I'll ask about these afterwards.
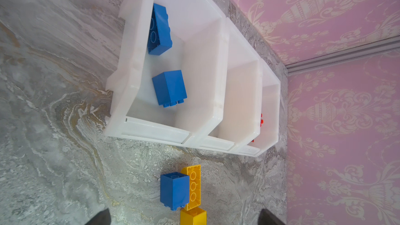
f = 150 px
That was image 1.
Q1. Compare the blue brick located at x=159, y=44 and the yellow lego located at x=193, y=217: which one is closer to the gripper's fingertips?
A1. the yellow lego

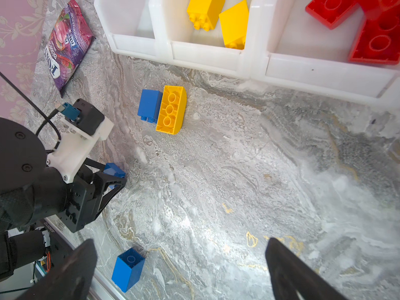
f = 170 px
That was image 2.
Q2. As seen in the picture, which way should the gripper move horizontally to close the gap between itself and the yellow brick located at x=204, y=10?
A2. right

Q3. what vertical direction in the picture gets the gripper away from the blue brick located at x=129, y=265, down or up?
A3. up

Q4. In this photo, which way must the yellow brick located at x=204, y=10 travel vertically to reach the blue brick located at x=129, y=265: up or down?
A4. down

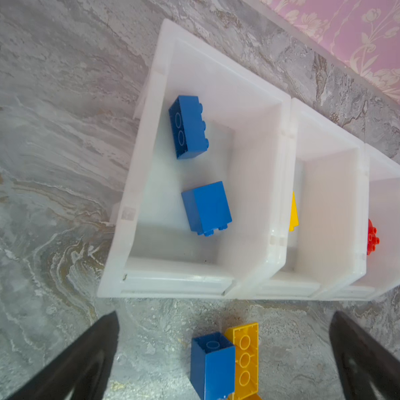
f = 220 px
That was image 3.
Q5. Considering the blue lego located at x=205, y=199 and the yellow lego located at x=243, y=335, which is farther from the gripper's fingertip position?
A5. the yellow lego

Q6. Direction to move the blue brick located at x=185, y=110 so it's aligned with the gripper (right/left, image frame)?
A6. right

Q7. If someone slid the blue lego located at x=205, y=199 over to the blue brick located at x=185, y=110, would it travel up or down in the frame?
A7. up

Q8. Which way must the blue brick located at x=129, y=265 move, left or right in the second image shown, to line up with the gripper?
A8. right

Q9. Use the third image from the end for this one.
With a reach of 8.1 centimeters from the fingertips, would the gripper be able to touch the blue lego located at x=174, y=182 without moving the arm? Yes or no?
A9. no

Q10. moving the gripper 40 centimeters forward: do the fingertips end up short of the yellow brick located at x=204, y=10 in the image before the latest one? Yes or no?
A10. no

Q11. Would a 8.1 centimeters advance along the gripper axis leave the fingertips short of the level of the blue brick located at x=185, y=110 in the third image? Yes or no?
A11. yes

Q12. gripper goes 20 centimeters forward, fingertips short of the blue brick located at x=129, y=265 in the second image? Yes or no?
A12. no

